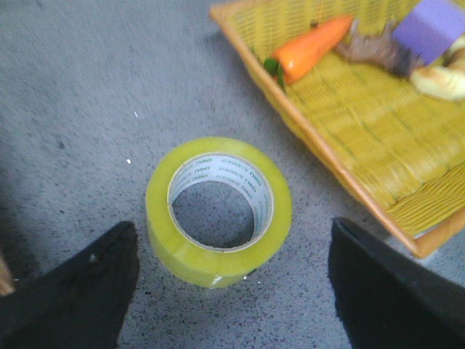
In this shot, which object is farther from the gripper's fingertips, the yellow basket at <391, 141> or the yellow tape roll? The yellow basket.
Reply with right or left: which side of the yellow tape roll is the purple block at <434, 23> on in the image? Right.
vertically in the picture, does the purple block at <434, 23> go down or up to reach the yellow basket at <391, 141>? Down.
